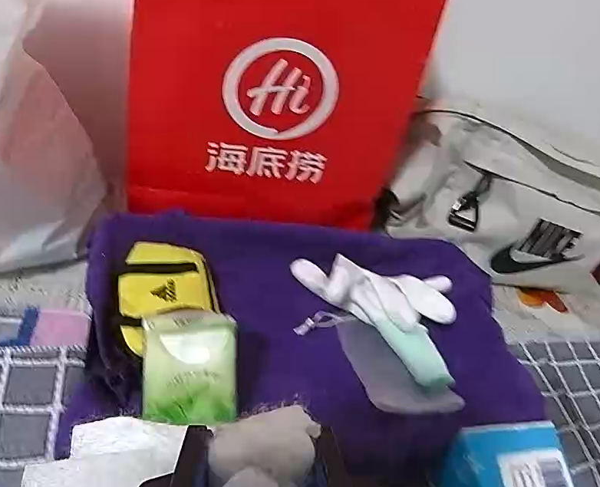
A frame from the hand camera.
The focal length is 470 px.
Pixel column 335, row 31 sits 12.7 inches from the camera.
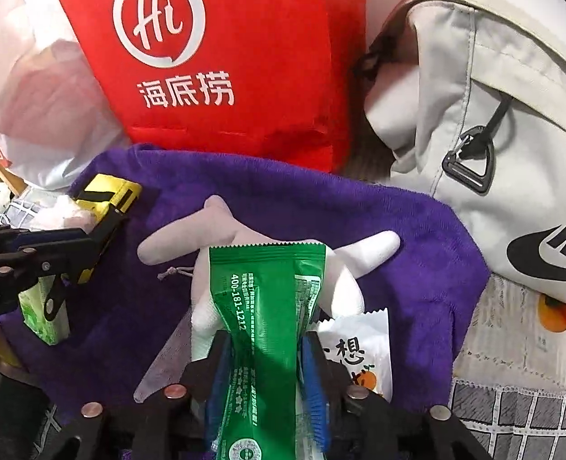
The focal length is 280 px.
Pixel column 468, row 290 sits 4.9 inches from the camera.
